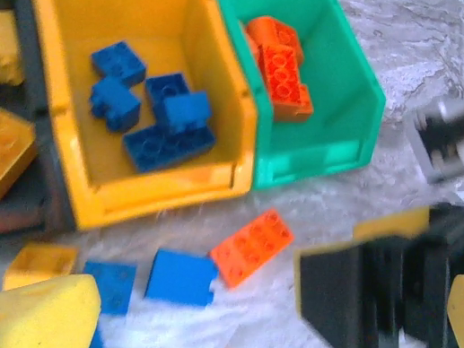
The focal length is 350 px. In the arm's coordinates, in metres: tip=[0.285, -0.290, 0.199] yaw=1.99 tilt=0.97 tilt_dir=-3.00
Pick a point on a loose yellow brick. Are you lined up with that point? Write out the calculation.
Loose yellow brick: pixel (39, 263)
Spot straight below the gripper: (176, 322)
Offset right in the image ≈ -0.090 m
Offset up in the image ≈ 0.030 m
Image right, in the arm's axes = (cos(yaw), sin(yaw)) = (cos(1.99), sin(1.99)) = (-0.407, 0.913)
Image up, in the arm's axes = (-sin(yaw), cos(yaw)) = (-0.913, -0.407)
Move = offset right * image right + offset up * image up = -0.090 * (-0.407, 0.913) + 0.030 * (-0.913, -0.407) = (0.009, -0.094) m
Target = tip + move = (0.285, -0.290) + (0.009, -0.094) = (0.294, -0.384) m
Length of the move = sqrt(0.009^2 + (-0.094)^2) = 0.094 m
Lined up (within 0.02 m)? 0.094 >= 0.02, so no
